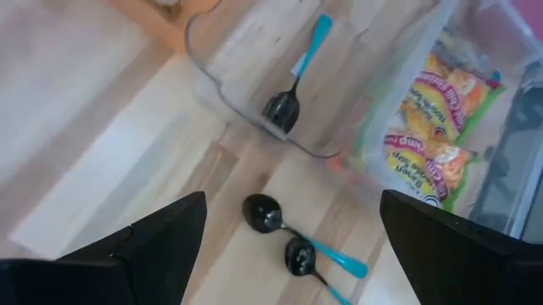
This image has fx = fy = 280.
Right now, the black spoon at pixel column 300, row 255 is 0.227 metres from the gripper tips.
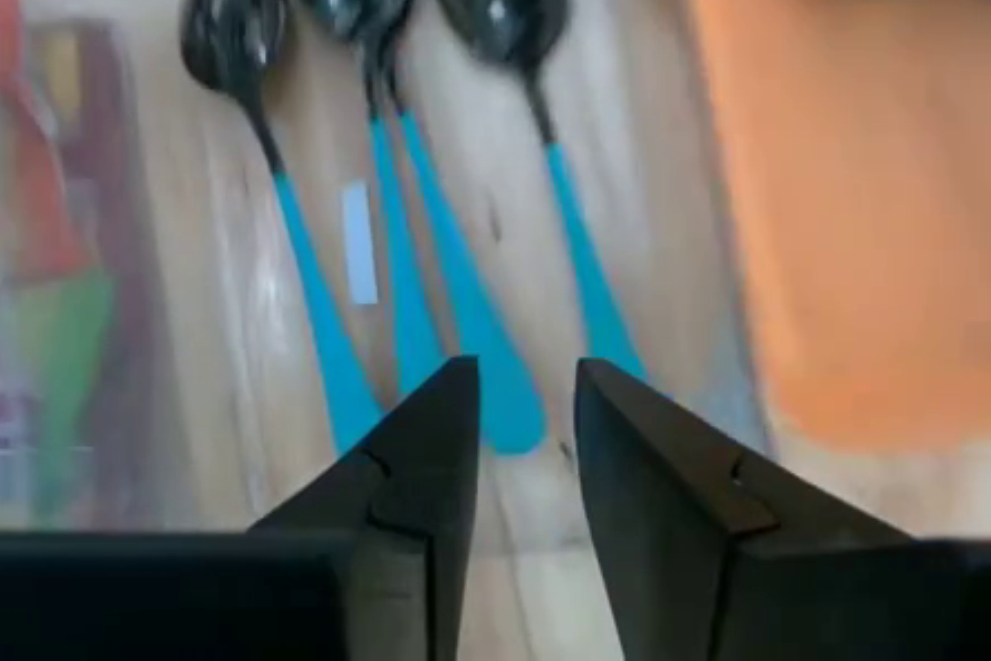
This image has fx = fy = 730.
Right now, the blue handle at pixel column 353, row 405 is 0.139 metres from the gripper tips.
